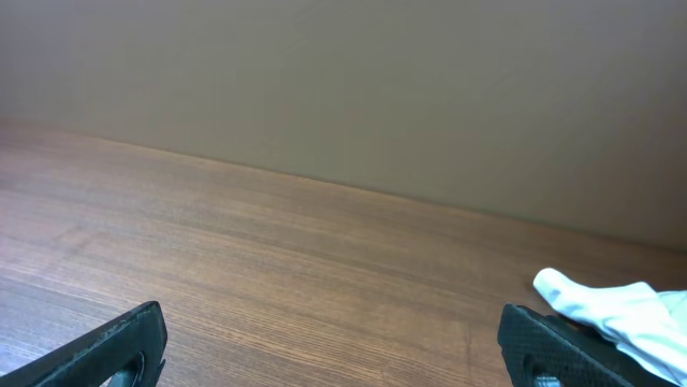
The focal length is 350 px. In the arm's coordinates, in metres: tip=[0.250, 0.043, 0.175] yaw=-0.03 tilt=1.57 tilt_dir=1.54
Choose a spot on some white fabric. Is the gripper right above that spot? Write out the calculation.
White fabric: pixel (638, 316)
Where the gripper would land: below the picture
Error right in the picture ≈ 0.342 m
Error up in the picture ≈ 0.214 m
Picture right, in the arm's axes = (cos(yaw), sin(yaw)) = (cos(-0.03), sin(-0.03)) = (1.000, -0.030)
Picture up, in the arm's axes = (-sin(yaw), cos(yaw)) = (0.030, 1.000)
Move = error right * picture right + error up * picture up = 0.342 * (1.000, -0.030) + 0.214 * (0.030, 1.000) = (0.348, 0.204) m
Target = tip + move = (0.250, 0.043) + (0.348, 0.204) = (0.598, 0.247) m
Length of the move = sqrt(0.348^2 + 0.204^2) = 0.403 m
Lined up (within 0.02 m)? 0.403 >= 0.02, so no
